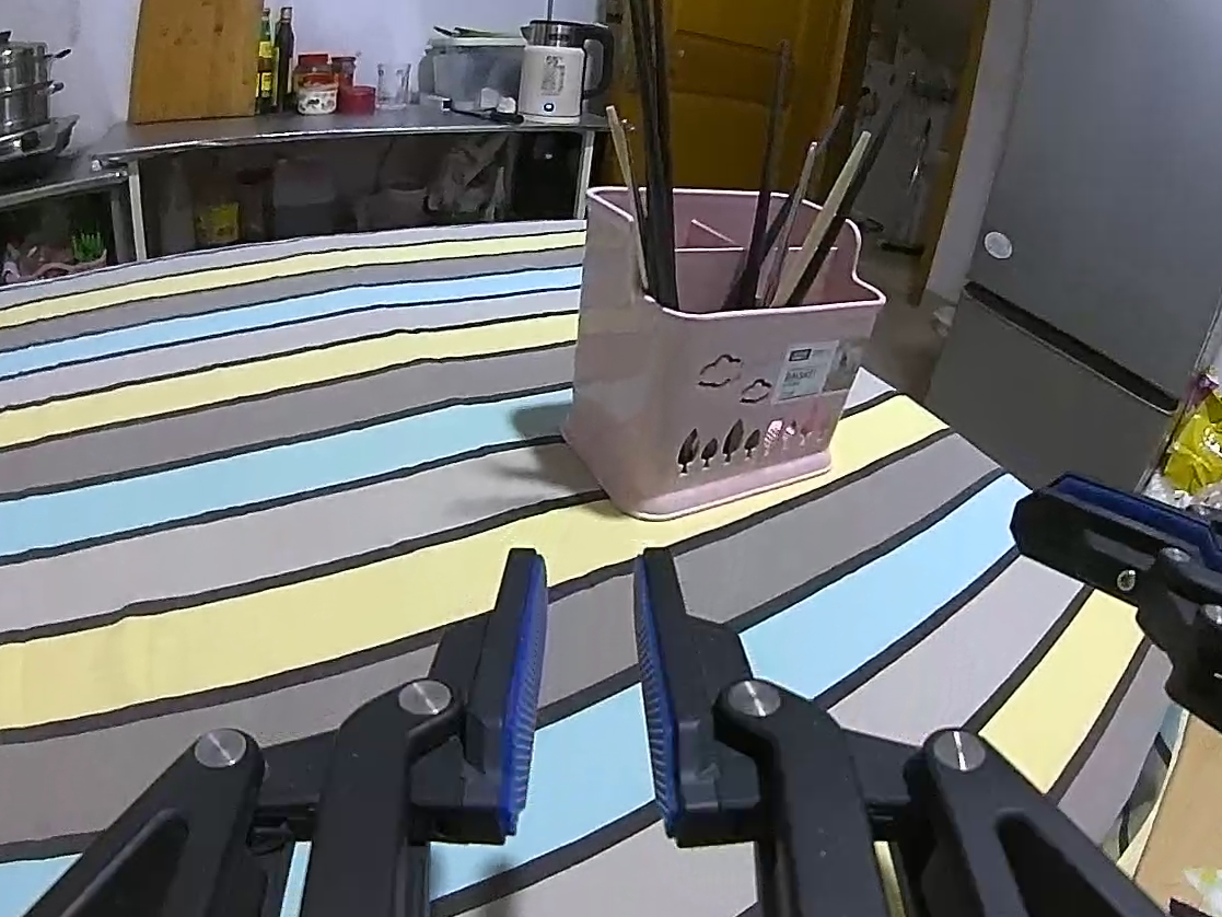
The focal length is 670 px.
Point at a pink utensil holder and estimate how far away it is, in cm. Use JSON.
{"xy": [703, 406], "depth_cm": 31.4}
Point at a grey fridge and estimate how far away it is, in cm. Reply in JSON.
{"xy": [1124, 229], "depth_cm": 84.7}
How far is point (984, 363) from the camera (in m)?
1.144
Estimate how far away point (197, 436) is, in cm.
33.8
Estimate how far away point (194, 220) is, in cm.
134.7
